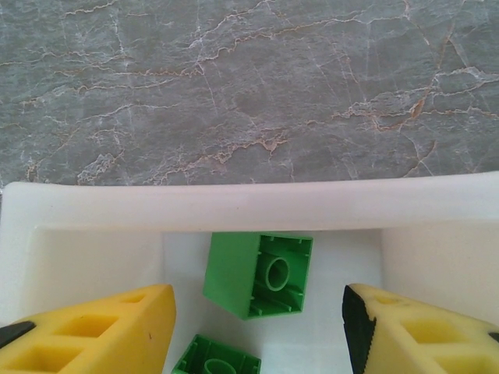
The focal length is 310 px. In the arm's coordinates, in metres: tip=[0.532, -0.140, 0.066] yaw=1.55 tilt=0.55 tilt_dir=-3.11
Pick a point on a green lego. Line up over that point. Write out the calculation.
Green lego: pixel (274, 280)
Where the gripper would land: (252, 286)
Gap right in the image ≈ 0.009 m
Gap up in the image ≈ 0.001 m
Image right, in the arm's axes = (cos(yaw), sin(yaw)) = (cos(1.55), sin(1.55)) = (0.021, 1.000)
Image up, in the arm's axes = (-sin(yaw), cos(yaw)) = (-1.000, 0.021)
Move = gap right × image right + gap up × image up = 0.009 × (0.021, 1.000) + 0.001 × (-1.000, 0.021) = (-0.001, 0.009) m
Target = tip + move = (0.532, -0.140) + (-0.001, 0.009) = (0.531, -0.131) m
Distance to move = √((-0.001)² + 0.009²) = 0.009 m
Lined up before moving (within 0.02 m)? 0.009 < 0.02, so yes
